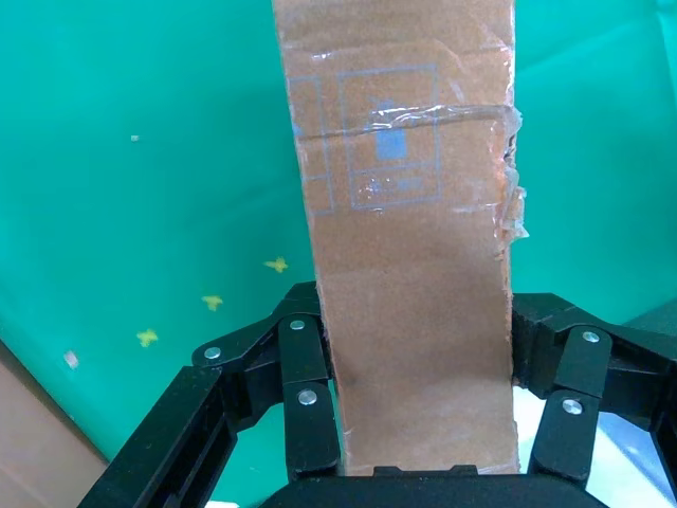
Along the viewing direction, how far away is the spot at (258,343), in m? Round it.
Roughly 0.12 metres.

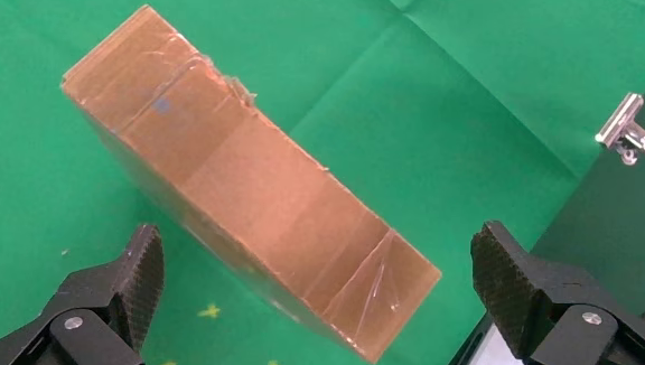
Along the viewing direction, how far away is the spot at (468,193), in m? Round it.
Roughly 0.53 metres.

